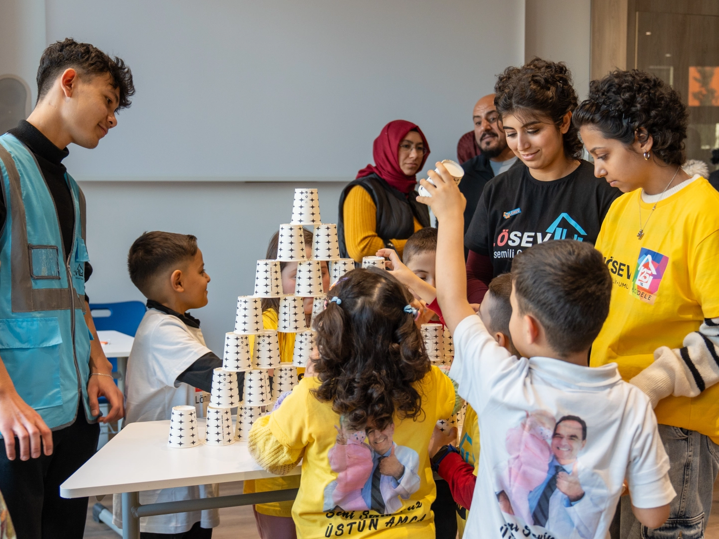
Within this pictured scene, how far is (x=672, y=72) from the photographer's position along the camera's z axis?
4.87m

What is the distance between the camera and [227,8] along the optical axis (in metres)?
4.06

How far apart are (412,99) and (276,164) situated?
104 cm

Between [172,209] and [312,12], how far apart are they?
155 centimetres

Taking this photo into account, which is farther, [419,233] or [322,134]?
[322,134]

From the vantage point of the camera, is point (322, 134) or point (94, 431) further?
point (322, 134)

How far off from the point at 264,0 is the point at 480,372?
11.8ft

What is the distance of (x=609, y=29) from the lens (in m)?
4.63

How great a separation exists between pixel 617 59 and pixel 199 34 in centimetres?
286

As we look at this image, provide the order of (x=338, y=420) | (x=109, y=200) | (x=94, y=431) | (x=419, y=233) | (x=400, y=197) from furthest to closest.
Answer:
(x=109, y=200)
(x=400, y=197)
(x=419, y=233)
(x=94, y=431)
(x=338, y=420)

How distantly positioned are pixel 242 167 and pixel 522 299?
3239 mm

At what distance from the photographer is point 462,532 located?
70.2 inches

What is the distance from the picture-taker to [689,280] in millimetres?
1344

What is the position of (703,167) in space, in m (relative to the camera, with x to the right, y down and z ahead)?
(2.28, -0.68, 4.35)

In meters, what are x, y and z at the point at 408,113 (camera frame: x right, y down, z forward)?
(0.33, -1.07, 4.45)

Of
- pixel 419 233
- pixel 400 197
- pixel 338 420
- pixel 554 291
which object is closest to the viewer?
pixel 554 291

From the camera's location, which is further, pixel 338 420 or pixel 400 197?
pixel 400 197

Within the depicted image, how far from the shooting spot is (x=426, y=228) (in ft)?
7.73

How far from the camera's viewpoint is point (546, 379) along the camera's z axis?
1.16 m

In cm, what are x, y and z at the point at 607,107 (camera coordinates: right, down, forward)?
(54, -36, 143)

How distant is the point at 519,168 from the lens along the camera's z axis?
191 centimetres

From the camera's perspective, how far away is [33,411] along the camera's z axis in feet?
4.63

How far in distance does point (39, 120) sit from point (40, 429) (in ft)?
2.51
